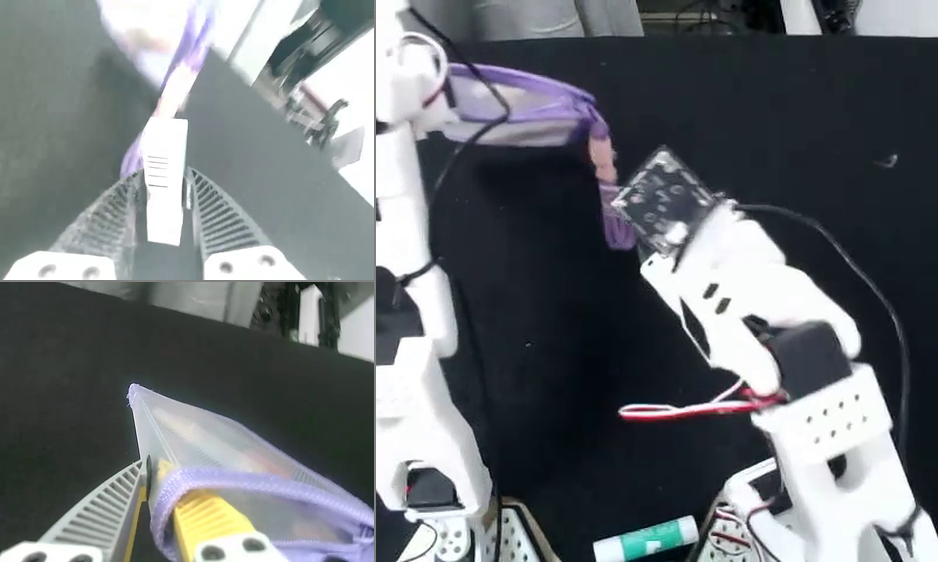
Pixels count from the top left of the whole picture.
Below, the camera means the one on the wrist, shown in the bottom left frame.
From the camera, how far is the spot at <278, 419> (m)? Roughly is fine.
0.35 metres
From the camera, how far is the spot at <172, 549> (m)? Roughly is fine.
0.11 metres
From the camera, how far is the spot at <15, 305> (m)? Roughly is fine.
0.34 metres
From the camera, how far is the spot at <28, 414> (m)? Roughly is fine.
0.31 metres
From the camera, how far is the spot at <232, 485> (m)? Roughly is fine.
0.11 metres
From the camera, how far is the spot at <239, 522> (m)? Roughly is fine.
0.09 metres
